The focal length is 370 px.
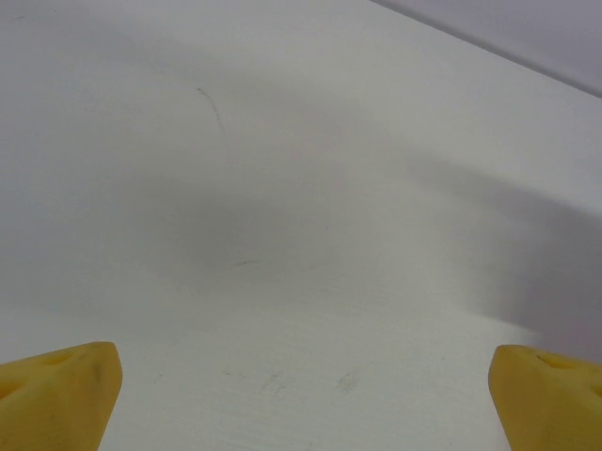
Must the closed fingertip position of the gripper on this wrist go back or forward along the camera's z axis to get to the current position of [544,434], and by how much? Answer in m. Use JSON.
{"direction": "back", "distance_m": 0.020}

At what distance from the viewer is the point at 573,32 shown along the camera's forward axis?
1.346 ft

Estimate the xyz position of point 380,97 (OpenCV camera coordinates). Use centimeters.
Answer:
(7.6, -11.8, 33.9)

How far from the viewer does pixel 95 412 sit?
0.282ft

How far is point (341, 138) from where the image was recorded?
0.307 m

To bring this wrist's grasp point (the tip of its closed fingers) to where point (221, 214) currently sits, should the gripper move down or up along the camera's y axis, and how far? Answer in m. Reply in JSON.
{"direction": "up", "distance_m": 0.042}

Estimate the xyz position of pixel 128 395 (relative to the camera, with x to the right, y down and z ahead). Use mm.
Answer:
(-92, 92, 198)

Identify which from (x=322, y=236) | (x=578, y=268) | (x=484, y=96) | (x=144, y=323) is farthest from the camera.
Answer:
(x=484, y=96)

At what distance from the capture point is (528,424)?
0.078 m

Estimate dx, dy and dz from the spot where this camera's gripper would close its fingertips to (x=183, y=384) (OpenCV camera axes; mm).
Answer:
(-67, 56, 114)

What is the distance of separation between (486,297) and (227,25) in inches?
12.41

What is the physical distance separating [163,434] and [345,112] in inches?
10.61

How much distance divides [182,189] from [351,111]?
162 millimetres

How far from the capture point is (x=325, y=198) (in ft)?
0.921

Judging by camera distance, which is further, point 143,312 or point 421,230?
point 421,230

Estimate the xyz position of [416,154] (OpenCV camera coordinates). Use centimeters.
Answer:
(10.4, -6.2, 32.2)

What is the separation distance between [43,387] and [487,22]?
0.507 metres

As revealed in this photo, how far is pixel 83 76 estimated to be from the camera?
0.267 m

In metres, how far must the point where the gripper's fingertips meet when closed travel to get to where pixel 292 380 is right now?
0.144

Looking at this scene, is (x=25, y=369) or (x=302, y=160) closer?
(x=25, y=369)

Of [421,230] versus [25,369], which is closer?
[25,369]

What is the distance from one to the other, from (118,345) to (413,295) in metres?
0.196

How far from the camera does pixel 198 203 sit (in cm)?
25.2

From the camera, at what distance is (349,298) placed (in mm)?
254

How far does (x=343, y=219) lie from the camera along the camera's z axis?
278 mm

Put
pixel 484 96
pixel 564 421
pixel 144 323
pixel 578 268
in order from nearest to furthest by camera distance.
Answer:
pixel 564 421 → pixel 144 323 → pixel 578 268 → pixel 484 96

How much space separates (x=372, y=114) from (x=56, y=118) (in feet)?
0.803
